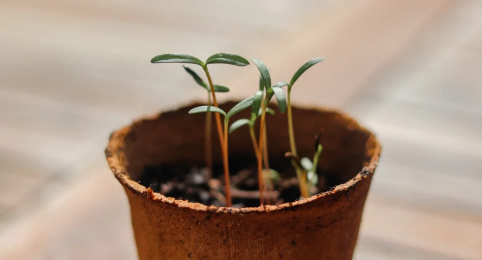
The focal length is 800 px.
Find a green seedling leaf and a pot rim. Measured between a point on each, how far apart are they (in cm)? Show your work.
Green seedling leaf: pixel (177, 59), depth ~ 23.5 cm
Pot rim: pixel (147, 192), depth ~ 22.5 cm
Gap across the image ~ 3.9 cm
Depth gap = 23.5 - 22.5 = 1.0 cm
Distance = sqrt(gap across the image**2 + depth gap**2) = sqrt(3.9**2 + 1.0**2) = 4.0 cm
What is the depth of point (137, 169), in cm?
27.8
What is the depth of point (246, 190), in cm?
30.0
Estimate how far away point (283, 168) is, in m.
0.305
